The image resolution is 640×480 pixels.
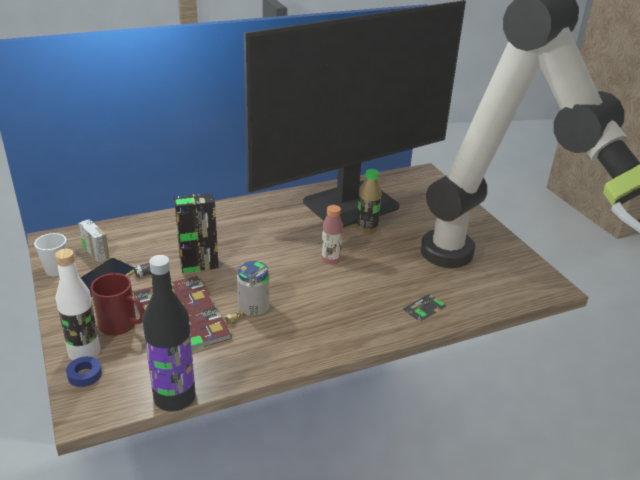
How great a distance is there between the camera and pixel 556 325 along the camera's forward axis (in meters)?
2.881

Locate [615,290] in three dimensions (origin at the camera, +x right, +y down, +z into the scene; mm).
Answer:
(1331, 227, 3100)

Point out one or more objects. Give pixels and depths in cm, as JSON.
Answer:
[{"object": "bottle", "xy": [75, 309], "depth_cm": 124.2}]

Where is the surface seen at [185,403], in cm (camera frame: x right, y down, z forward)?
(-23.8, 29.0, 122.0)

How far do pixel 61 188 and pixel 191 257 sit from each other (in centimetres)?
47.8

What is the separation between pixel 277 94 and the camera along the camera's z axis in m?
1.530

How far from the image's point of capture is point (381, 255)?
164.4 cm

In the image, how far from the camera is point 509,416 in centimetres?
245.3

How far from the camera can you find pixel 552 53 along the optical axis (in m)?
1.266

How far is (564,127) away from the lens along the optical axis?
4.397 feet

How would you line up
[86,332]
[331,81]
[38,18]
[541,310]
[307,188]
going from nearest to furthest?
[86,332]
[541,310]
[331,81]
[307,188]
[38,18]

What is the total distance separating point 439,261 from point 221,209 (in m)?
0.582

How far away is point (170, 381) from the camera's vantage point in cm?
117.7

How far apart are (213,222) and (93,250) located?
0.300 metres

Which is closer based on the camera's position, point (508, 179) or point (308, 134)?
point (308, 134)

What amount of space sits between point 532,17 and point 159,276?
791mm

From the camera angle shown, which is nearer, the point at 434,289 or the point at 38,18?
the point at 434,289

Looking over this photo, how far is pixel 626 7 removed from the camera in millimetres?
3131
